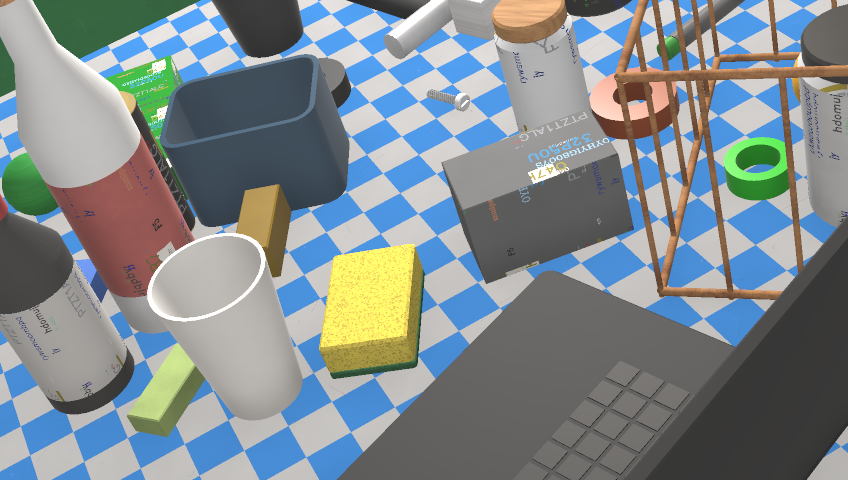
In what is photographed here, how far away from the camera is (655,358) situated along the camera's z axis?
32.76 inches

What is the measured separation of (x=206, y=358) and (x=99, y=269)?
0.16m

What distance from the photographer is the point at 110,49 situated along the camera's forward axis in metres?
1.35

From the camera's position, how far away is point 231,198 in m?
1.06

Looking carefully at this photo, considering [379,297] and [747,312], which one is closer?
[747,312]

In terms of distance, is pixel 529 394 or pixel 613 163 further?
pixel 613 163

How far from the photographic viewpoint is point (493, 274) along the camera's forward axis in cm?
93.7

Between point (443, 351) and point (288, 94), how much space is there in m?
0.31

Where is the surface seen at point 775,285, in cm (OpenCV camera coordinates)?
(23.6, 3.1, 86.8)

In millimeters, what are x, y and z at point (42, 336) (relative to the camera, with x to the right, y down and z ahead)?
(-266, 67, 900)

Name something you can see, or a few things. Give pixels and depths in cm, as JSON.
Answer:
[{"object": "ball", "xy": [26, 188], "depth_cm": 112.0}, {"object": "block", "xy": [166, 395], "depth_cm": 91.6}]

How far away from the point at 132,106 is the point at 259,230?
0.14 m

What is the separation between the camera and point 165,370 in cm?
93.6

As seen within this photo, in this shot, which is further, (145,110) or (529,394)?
(145,110)

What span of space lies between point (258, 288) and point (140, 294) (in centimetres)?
17.4

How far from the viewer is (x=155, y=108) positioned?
3.844 ft

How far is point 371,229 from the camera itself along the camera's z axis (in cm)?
102.3

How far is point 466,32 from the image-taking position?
1193 millimetres
